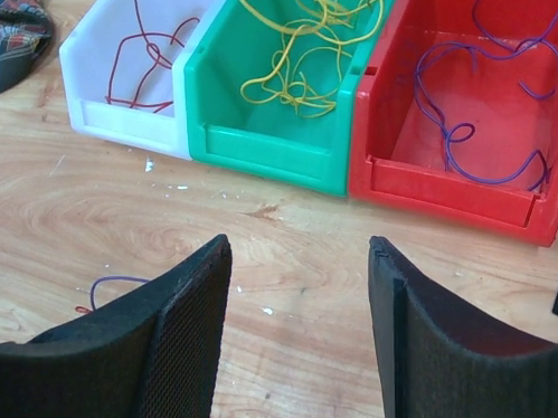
Can you see whether pixel <202, 79> or pixel <161, 34> is farther from the camera?
(1) pixel <161, 34> (2) pixel <202, 79>
(1)
What's the range from the camera to pixel <545, 393>?
(1) 0.041 m (2) 0.010 m (3) 0.005 m (4) 0.020 m
(1)
From where this photo was taken, how far away is pixel <277, 155>?
(1) 0.544 m (2) 0.314 m (3) 0.941 m
(2)
Using depth, how far is pixel <215, 76> from pixel <161, 34>?
(1) 0.085 m (2) 0.193 m (3) 0.128 m (4) 0.292 m
(3)
At what distance from the camera does pixel <39, 292> appear?
(1) 0.376 m (2) 0.258 m (3) 0.122 m (4) 0.177 m
(1)
the depth at pixel <215, 76>?
(1) 0.488 m (2) 0.336 m
(2)
Straight-line distance, pixel <277, 155> to pixel <202, 79>?
(1) 0.034 m (2) 0.073 m
(2)
how far is pixel <529, 6> from pixel <545, 393> in real life
(1) 0.222 m (2) 0.143 m (3) 0.343 m
(3)
